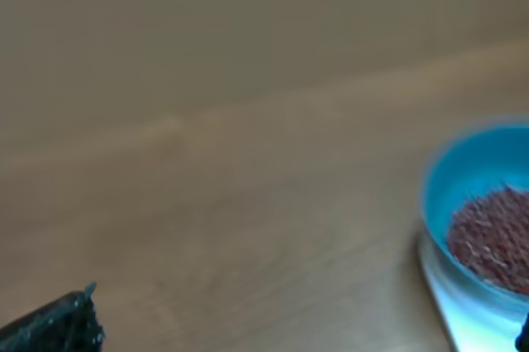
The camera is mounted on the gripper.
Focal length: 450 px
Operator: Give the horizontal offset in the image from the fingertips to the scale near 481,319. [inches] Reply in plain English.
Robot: The lateral offset of the scale near 481,319 from the gripper fingertips is 5.1 in right.
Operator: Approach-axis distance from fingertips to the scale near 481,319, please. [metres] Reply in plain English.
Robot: The gripper's remaining advance to be level with the scale near 481,319 is 0.195 m.
